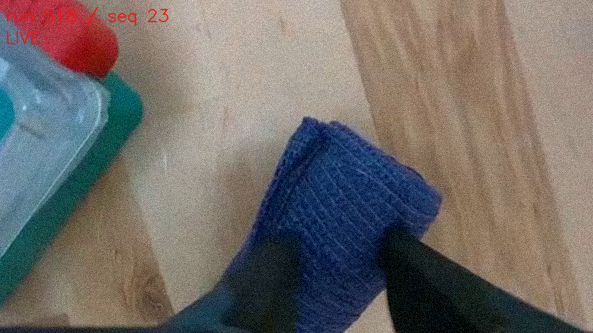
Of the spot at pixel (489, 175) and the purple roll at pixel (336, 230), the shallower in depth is the purple roll at pixel (336, 230).
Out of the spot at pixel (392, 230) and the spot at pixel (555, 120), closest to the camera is the spot at pixel (392, 230).
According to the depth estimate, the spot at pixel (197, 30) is 143 mm from the camera.
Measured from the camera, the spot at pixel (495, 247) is 135 mm away.
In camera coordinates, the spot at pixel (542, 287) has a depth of 134 mm.
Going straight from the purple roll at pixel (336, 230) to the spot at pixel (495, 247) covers 60 mm.
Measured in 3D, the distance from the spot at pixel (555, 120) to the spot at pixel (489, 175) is 26 mm.
